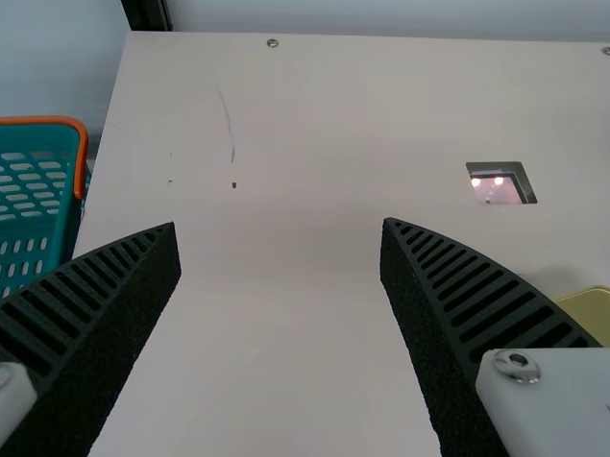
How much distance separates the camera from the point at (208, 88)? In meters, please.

The camera sees the point at (208, 88) at a depth of 0.385 meters.

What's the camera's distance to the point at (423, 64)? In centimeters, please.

In this image, the depth of the point at (423, 64) is roughly 43.2 centimeters.

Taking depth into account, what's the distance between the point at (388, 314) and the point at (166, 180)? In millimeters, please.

distance from the point at (388, 314) to the point at (166, 180) is roughly 223 millimeters

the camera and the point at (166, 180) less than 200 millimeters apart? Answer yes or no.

No.

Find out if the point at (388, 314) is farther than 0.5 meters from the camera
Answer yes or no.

No.

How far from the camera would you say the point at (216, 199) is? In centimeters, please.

Relative to the camera, the point at (216, 199) sits at a depth of 32.9 centimeters.

